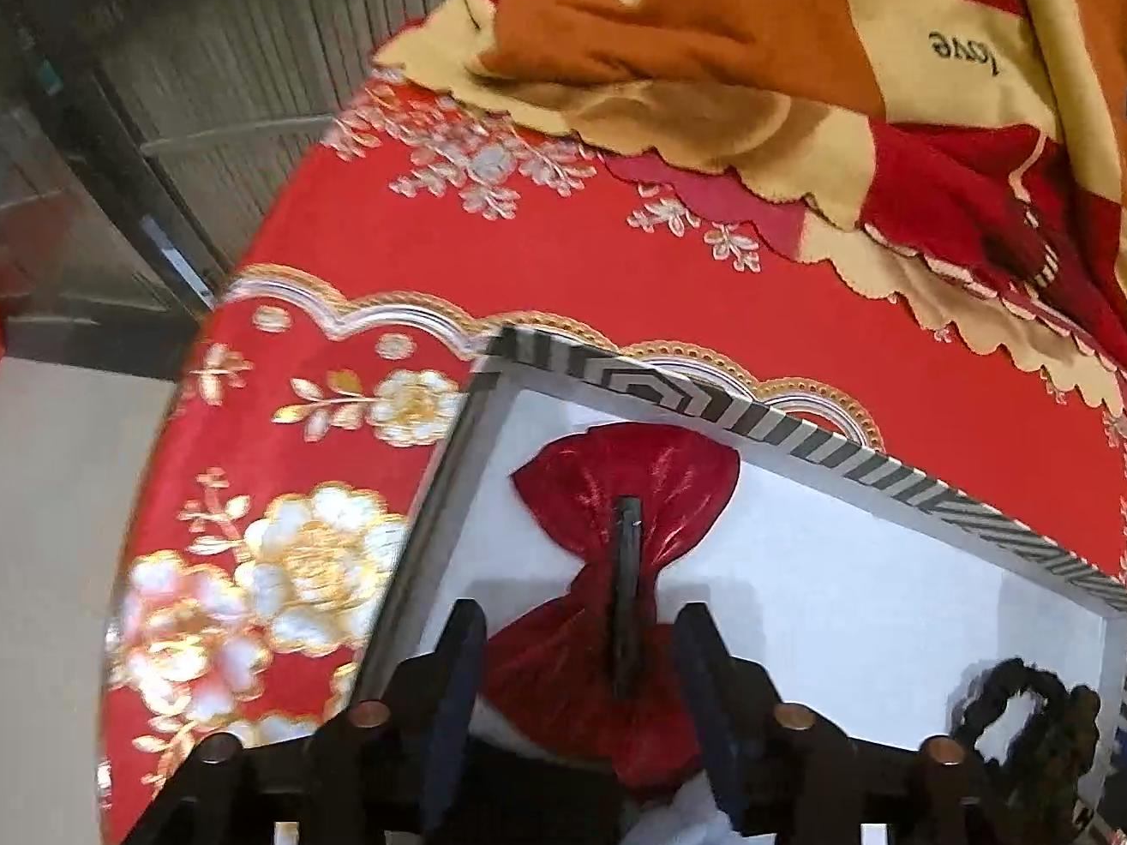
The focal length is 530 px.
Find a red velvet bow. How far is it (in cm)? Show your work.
Location: (548, 664)
Edge pixels: (584, 758), (632, 422)
Span in the image = √((632 - 584)² + (758 - 422)²) = 339 px
Real span ≈ 9.6 cm
Depth = focal length · real span / span in the image = 530 · 9.6 / 339 = 15.0 cm
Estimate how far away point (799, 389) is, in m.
0.183
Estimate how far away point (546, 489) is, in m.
0.151
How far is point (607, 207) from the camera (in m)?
0.198
